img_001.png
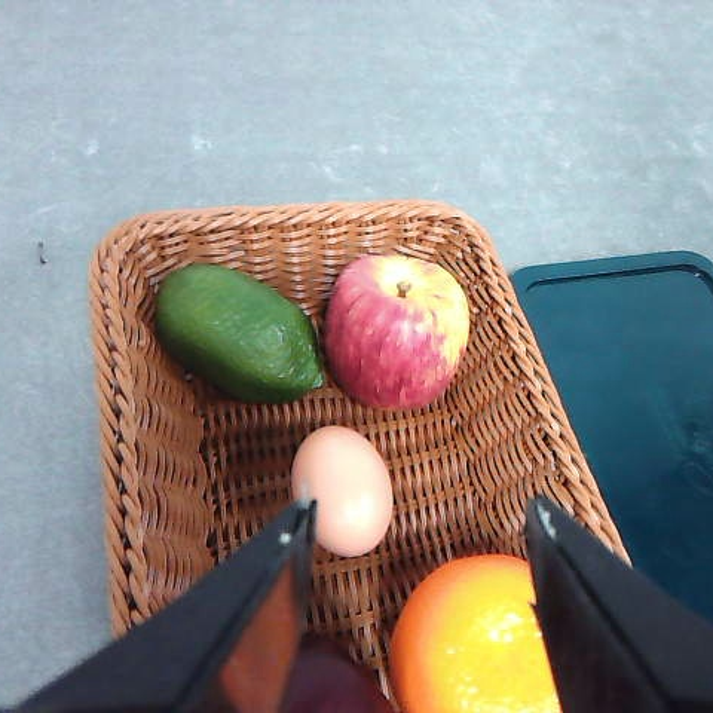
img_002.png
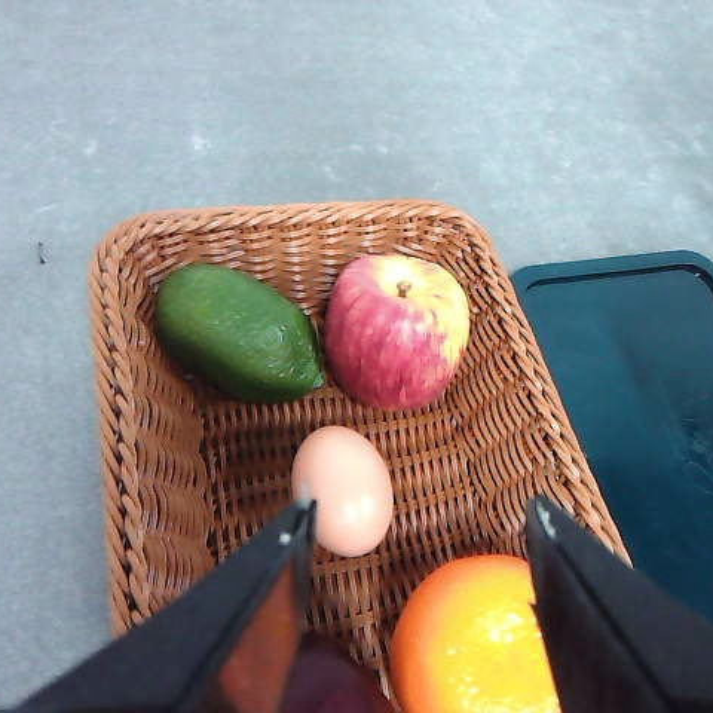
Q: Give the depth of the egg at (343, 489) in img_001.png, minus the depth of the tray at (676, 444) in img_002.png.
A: -0.106 m
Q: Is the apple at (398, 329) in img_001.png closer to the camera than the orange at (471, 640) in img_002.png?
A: no
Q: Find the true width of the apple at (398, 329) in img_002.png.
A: ~0.069 m
